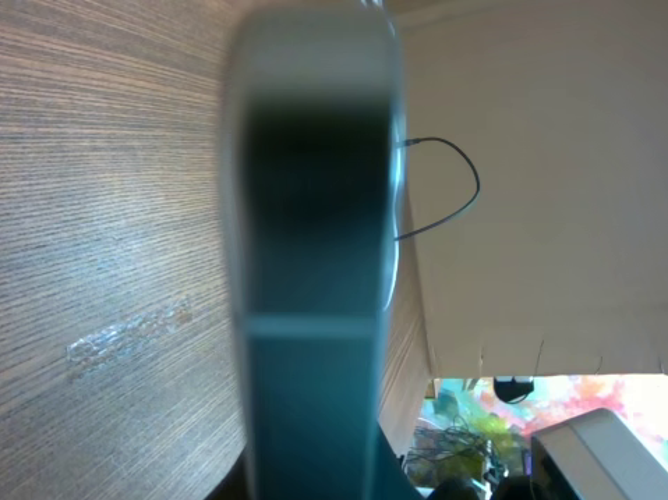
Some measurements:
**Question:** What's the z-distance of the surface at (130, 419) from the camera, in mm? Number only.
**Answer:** 225

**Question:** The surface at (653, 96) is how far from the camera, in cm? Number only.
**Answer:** 77

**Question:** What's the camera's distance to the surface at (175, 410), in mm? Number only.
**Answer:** 255

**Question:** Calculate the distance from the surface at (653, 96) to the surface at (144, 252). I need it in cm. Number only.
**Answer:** 87

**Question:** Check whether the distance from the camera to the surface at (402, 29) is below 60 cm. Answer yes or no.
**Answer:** no

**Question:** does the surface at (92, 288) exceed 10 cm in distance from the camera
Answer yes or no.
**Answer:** yes

